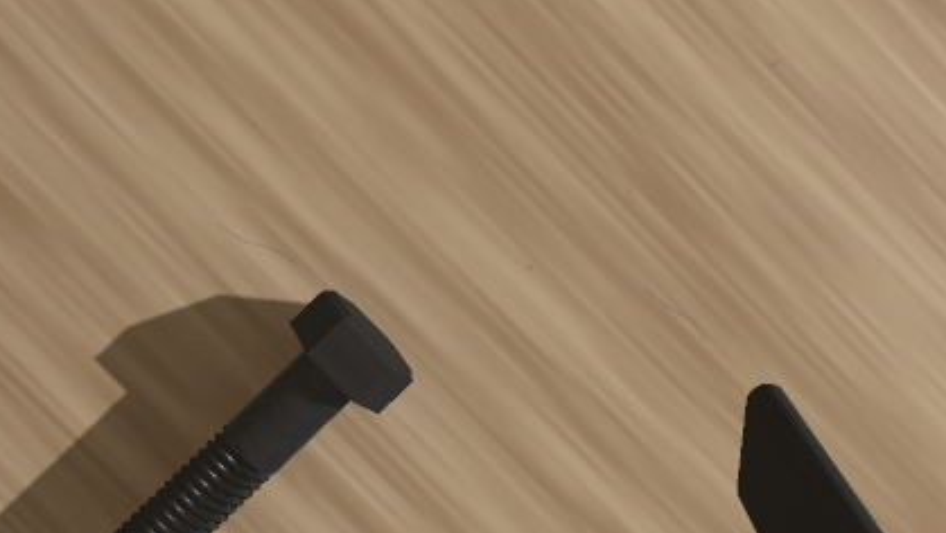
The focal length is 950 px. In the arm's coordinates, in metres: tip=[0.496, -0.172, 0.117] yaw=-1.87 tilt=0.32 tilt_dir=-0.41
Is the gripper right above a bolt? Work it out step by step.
Bolt: pixel (263, 437)
Where the gripper would land: (365, 385)
Error right in the image ≈ -0.017 m
Error up in the image ≈ -0.008 m
Image right, in the arm's axes = (cos(yaw), sin(yaw)) = (cos(-1.87), sin(-1.87)) = (-0.295, -0.956)
Image up, in the arm's axes = (-sin(yaw), cos(yaw)) = (0.956, -0.295)
Move = error right · image right + error up · image up = -0.017 · (-0.295, -0.956) + (-0.008) · (0.956, -0.295) = (-0.003, 0.019) m
Goal = tip + move = (0.496, -0.172) + (-0.003, 0.019) = (0.493, -0.153) m
Distance to move = √((-0.003)² + 0.019²) = 0.019 m
Lined up (within 0.02 m)? 0.019 < 0.02, so yes
